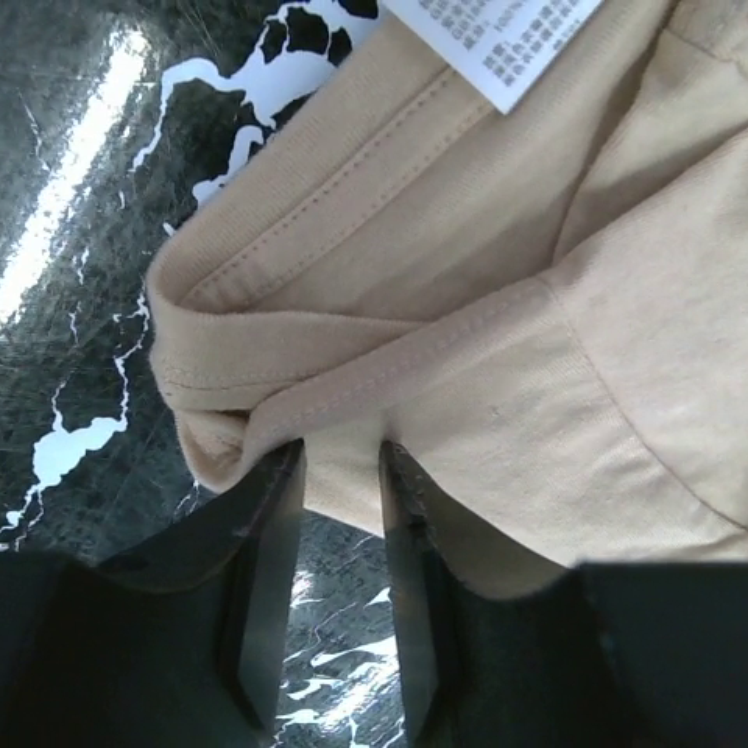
Operator: If we only count the gripper's forward direction, how far is the tan cloth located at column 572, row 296 from the fingertips, in inches? Digits only.
Robot: 0.6
Operator: In the direction the gripper is pointing, how far off is the white label, in inches? Digits only.
Robot: 1.2
Operator: In the left-right direction, how far is the tan cloth from the fingers, in inches? Digits only. Positive means right.
Robot: 2.0
Operator: Looking at the image, is the white label situated on the gripper's left or right?
Robot: right
